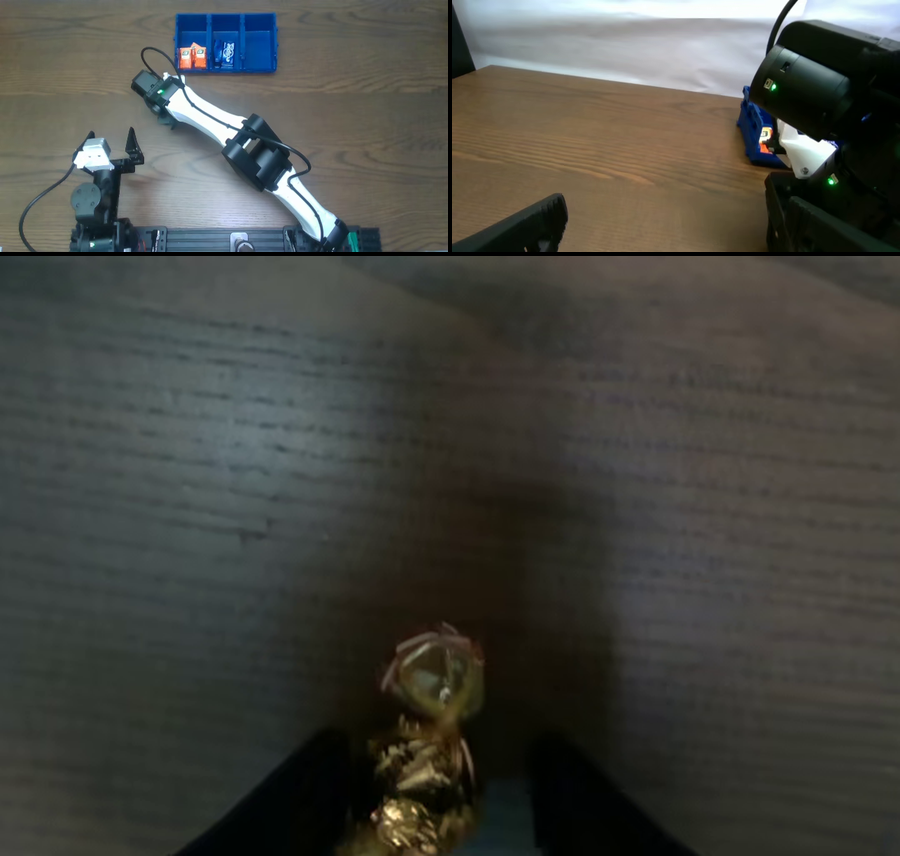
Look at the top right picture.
Q1. Still short of the tray at <753, 136> after the jaws advance 0.15 metres straight ahead? Yes or no?
A1. yes

Q2. Sideways adjustment for the tray at <753, 136>?
A2. right: 0.122 metres

